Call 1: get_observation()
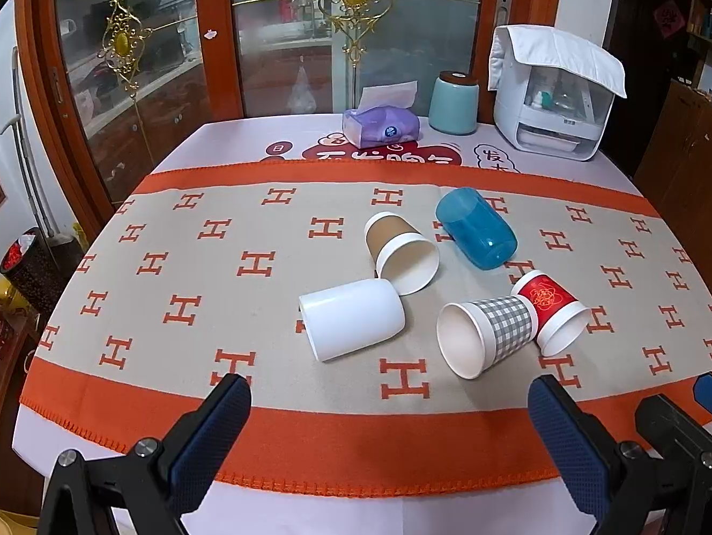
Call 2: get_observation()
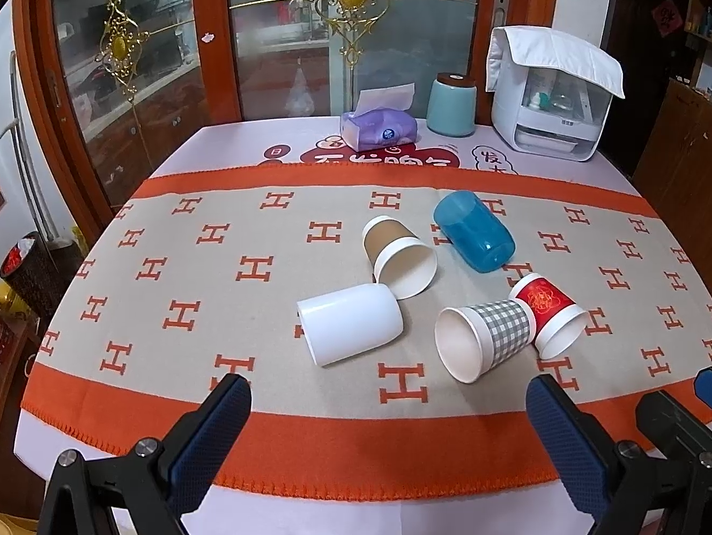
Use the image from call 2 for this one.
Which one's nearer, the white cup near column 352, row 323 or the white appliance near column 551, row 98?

white cup

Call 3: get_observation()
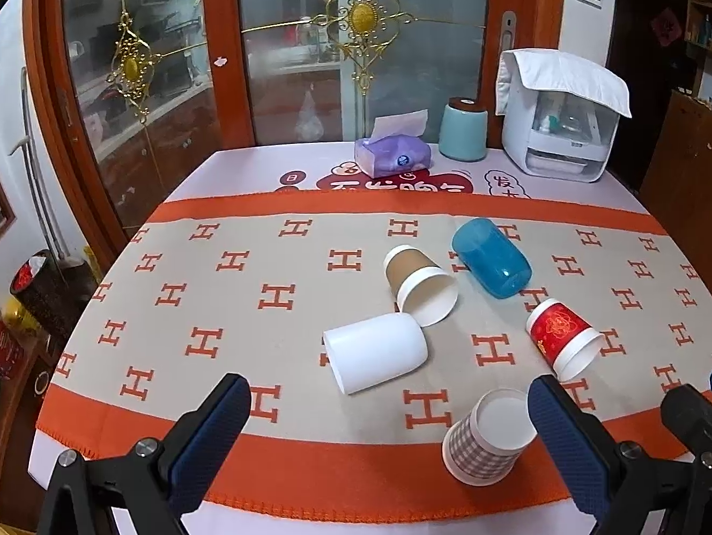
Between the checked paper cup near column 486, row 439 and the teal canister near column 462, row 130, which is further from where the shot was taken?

teal canister

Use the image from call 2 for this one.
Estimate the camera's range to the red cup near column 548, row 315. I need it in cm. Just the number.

30.2

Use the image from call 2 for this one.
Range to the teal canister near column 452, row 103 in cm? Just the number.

62.7

